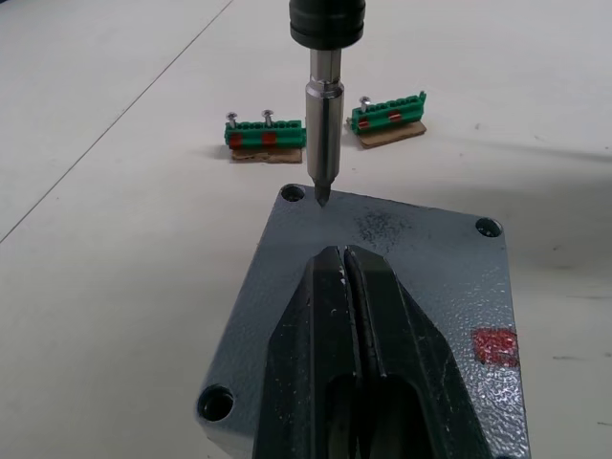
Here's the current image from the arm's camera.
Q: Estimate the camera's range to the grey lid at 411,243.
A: Estimated at 4.4 inches.
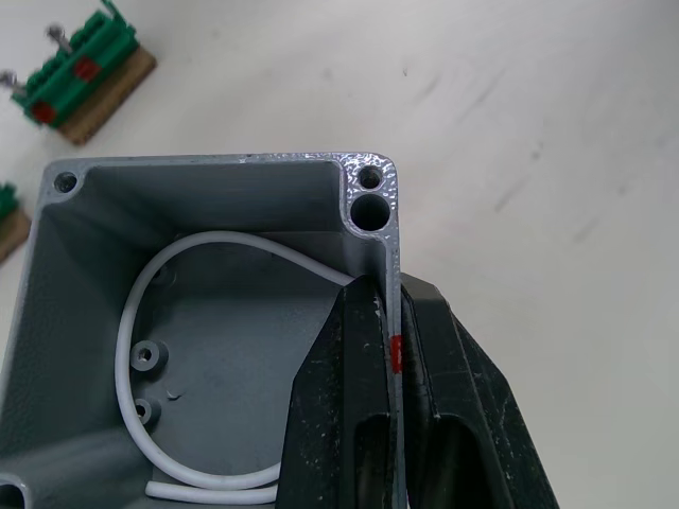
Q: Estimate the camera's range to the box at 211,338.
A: Estimated at 4.3 inches.
